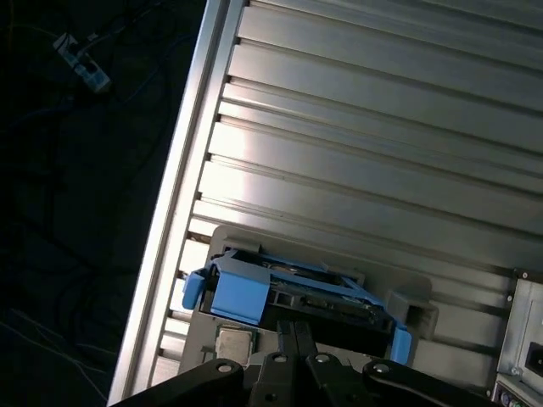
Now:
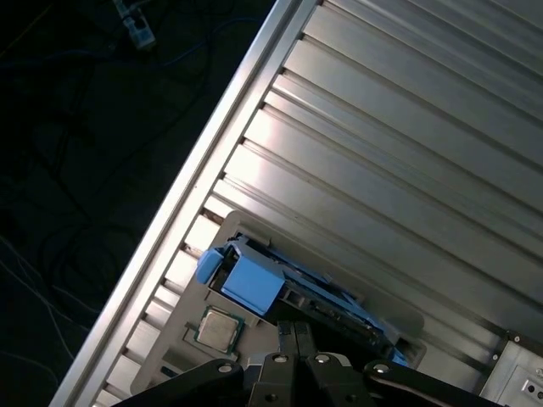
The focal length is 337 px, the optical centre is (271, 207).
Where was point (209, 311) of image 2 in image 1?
[221, 330]
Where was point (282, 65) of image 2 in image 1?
[226, 74]
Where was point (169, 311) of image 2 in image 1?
[183, 340]
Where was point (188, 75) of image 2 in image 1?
[152, 105]
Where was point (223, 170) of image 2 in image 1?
[197, 190]
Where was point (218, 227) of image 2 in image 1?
[208, 247]
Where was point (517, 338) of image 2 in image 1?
[524, 275]
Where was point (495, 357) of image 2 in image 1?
[509, 298]
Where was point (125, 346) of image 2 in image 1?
[150, 385]
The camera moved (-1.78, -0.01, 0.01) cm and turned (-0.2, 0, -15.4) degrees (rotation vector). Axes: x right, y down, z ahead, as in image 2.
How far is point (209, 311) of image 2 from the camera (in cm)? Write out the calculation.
Same point in image 1: (221, 330)
Lens distortion: small
With the camera's turn undone = (221, 330) rotated by (0.2, 0, 15.4) degrees = (190, 311)
Shift in x = 190 - 209 = -19 px
Pixels from centre = 190 - 271 = -81 px
Depth = (focal length * move right - pixels from centre * move ahead) / shift = (337 * (-1.78) - (-81) * 0.01) / (-19) = (-599.86 - (-0.81)) / (-19) = -599.05 / (-19) = 31.5 cm
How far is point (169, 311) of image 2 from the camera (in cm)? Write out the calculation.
Same point in image 1: (183, 340)
Lens distortion: small
With the camera's turn undone = (183, 340) rotated by (0.2, 0, 15.4) degrees = (151, 311)
Shift in x = 151 - 169 = -18 px
Pixels from centre = 151 - 271 = -120 px
Depth = (focal length * move right - pixels from centre * move ahead) / shift = (337 * (-1.78) - (-120) * 0.01) / (-18) = (-599.86 - (-1.2)) / (-18) = -598.66 / (-18) = 33.3 cm
